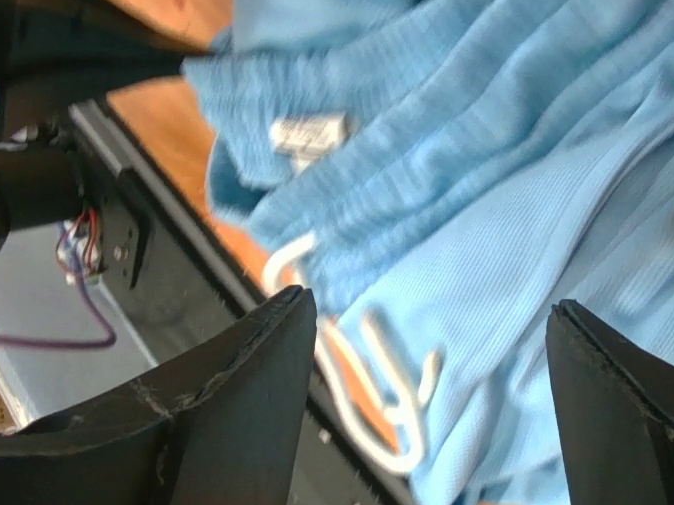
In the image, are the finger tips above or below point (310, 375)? Above
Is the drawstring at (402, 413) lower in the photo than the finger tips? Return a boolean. True
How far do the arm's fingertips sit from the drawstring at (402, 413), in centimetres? 10.7cm
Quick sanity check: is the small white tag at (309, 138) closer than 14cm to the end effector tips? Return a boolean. True
